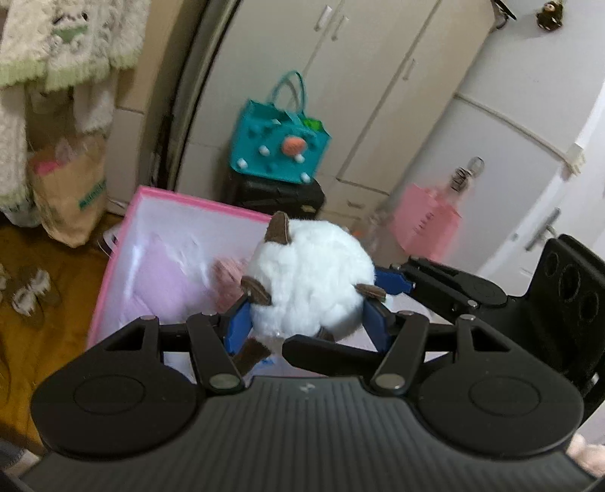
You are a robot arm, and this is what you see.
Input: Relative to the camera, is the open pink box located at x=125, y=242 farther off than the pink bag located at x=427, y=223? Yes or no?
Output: no
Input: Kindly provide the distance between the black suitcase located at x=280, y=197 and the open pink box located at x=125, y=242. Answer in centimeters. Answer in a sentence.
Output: The vector from the black suitcase located at x=280, y=197 to the open pink box located at x=125, y=242 has a length of 73.0 centimeters.
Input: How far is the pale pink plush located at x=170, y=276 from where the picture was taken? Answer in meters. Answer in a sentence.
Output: From the viewpoint of this photo, the pale pink plush located at x=170, y=276 is 0.266 meters away.
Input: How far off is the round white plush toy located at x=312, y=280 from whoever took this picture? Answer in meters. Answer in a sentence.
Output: Relative to the camera, the round white plush toy located at x=312, y=280 sits at a depth of 0.137 meters.
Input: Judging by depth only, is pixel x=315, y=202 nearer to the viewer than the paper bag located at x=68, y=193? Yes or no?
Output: no
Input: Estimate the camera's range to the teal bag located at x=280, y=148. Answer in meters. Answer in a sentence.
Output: From the viewpoint of this photo, the teal bag located at x=280, y=148 is 0.871 meters away.
